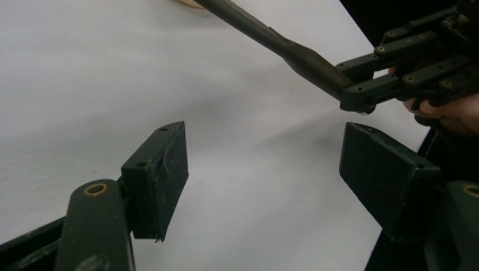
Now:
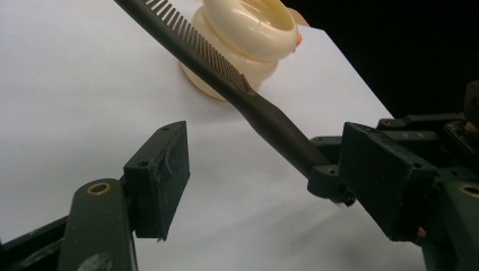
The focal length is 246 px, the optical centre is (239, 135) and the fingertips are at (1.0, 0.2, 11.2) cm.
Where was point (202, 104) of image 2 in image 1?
[177, 14]
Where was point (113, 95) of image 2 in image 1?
out of view
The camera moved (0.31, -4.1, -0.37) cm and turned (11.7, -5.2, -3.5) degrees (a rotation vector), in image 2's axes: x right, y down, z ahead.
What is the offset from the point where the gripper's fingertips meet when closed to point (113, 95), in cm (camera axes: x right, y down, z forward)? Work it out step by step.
In image 1: out of view, so can't triangulate
Estimated depth ≈ 21.5 cm
Right of the camera = (x - centre x) · depth / focal length = (113 - 239) · 21.5 / 246 = -11.0 cm
Down from the camera = (y - centre y) · depth / focal length = (95 - 135) · 21.5 / 246 = -3.5 cm
Offset = (right, down, depth) - fingertips = (-11.0, -3.5, 21.5) - (1.0, 0.2, 11.2) = (-12.0, -3.7, 10.3) cm
Between the fingers? no
